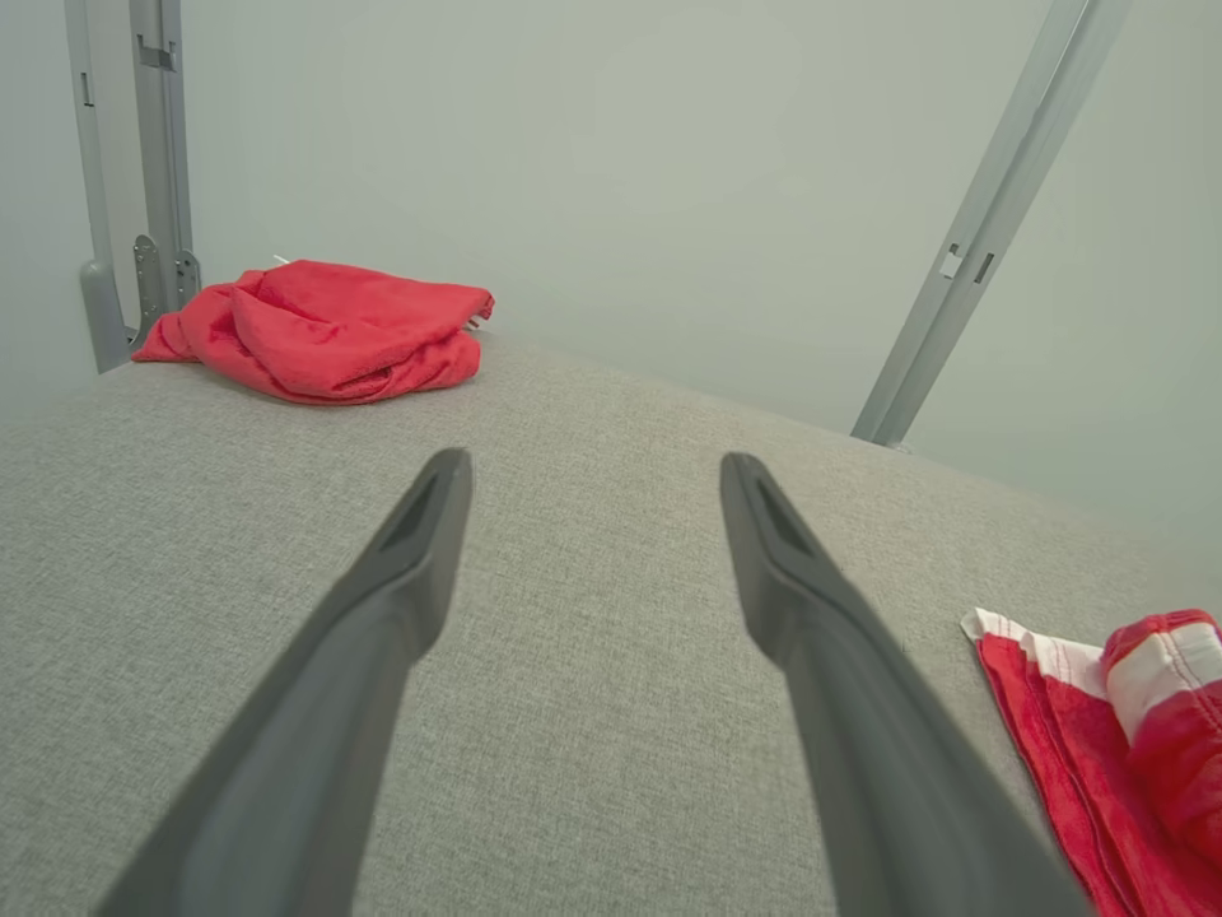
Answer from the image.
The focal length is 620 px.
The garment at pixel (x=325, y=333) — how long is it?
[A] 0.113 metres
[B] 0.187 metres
B
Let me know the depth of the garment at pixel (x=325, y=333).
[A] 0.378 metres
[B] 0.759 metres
A
